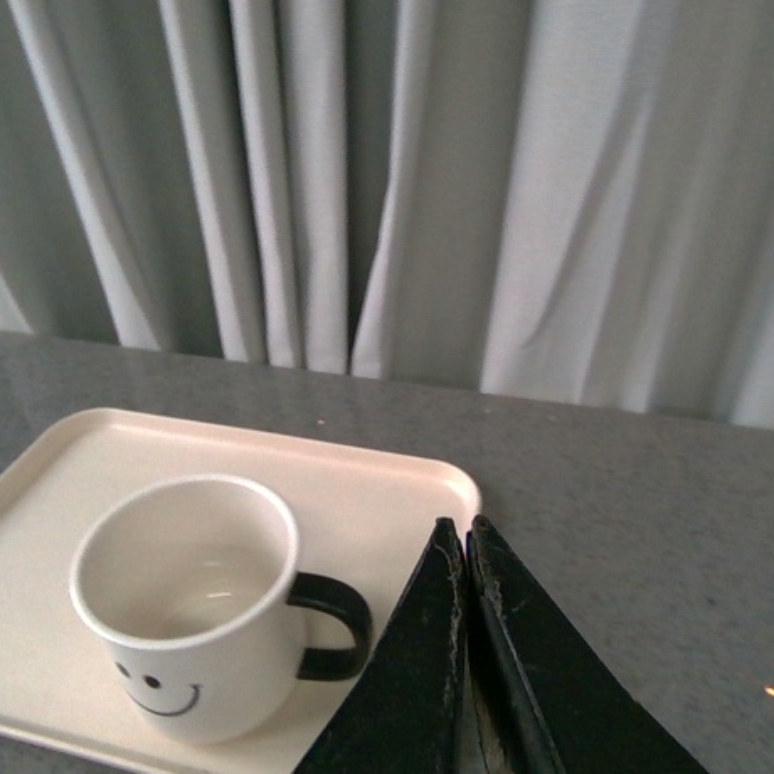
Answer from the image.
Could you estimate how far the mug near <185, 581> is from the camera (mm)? 355 mm
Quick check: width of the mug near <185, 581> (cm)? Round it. 9 cm
